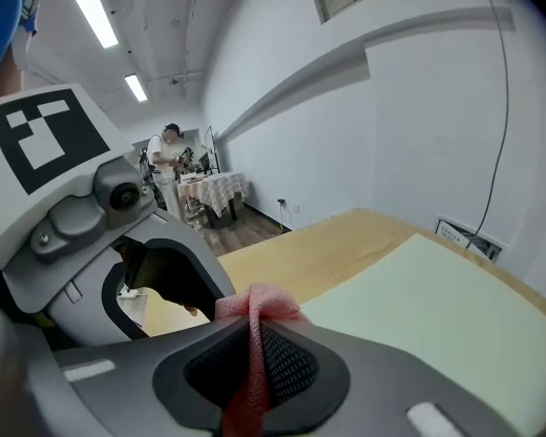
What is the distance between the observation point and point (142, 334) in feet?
0.173

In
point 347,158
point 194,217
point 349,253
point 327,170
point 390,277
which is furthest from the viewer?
point 194,217

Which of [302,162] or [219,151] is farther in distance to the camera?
[219,151]

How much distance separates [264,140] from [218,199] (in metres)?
0.900

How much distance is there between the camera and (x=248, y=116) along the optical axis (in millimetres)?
1890

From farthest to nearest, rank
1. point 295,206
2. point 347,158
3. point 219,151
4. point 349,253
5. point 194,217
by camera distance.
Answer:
point 219,151
point 194,217
point 295,206
point 347,158
point 349,253

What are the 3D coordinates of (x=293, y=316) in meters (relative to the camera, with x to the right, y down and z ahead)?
(0.016, 0.072, 0.104)

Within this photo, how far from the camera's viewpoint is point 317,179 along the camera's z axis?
1.255 meters

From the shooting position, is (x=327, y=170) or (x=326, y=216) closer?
(x=327, y=170)

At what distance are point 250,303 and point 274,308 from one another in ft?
0.058

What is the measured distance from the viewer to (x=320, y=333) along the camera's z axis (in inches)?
2.81

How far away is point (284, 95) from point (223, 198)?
1.329 metres

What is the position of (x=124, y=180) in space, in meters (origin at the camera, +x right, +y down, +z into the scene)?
(-0.077, -0.023, 0.063)

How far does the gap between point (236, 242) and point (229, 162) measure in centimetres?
207.5

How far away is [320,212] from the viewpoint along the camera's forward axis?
52.32 inches

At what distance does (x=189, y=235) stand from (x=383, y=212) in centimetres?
90.0

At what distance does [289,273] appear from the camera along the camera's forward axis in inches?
10.11

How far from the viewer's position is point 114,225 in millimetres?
68

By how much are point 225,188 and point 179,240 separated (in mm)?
1968

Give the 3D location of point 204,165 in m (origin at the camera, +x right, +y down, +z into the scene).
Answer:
(-1.768, -1.423, 3.862)

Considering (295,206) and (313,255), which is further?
(295,206)

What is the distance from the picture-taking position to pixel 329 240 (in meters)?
0.339

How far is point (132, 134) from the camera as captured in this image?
3073 millimetres
